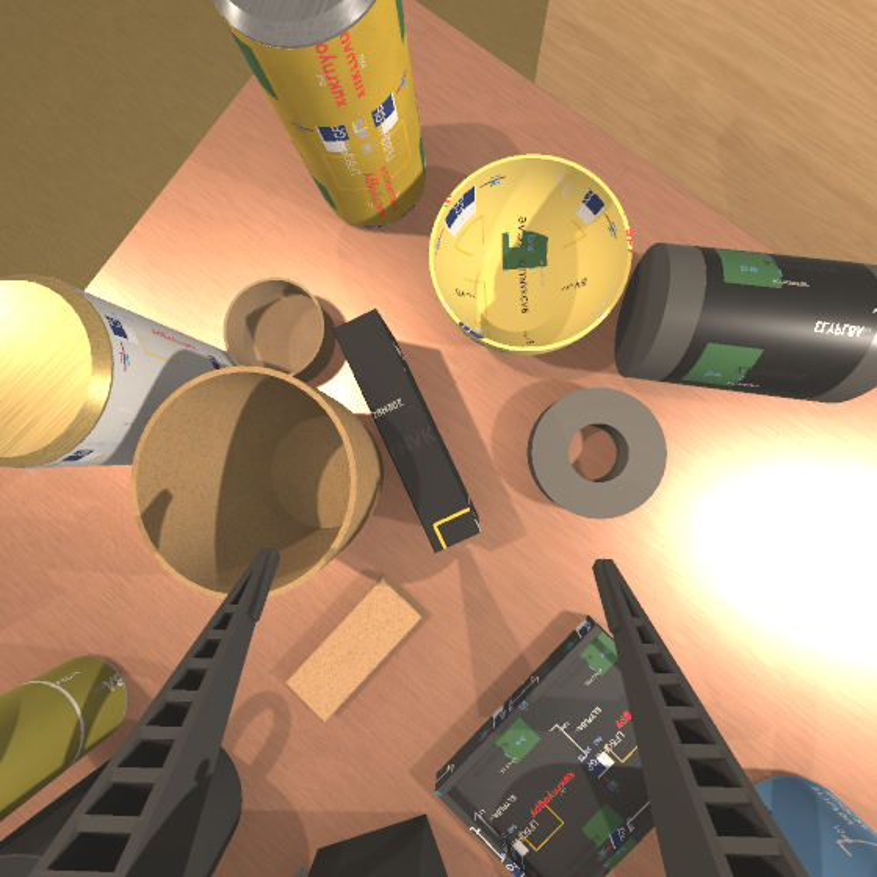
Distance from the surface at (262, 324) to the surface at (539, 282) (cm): 17.2 centimetres
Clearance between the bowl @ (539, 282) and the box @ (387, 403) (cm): 3.0 centimetres
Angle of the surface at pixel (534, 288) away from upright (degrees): 90 degrees
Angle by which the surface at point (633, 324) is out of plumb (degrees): 0 degrees
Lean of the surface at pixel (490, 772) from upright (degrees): 90 degrees
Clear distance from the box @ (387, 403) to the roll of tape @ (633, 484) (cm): 3.9 centimetres
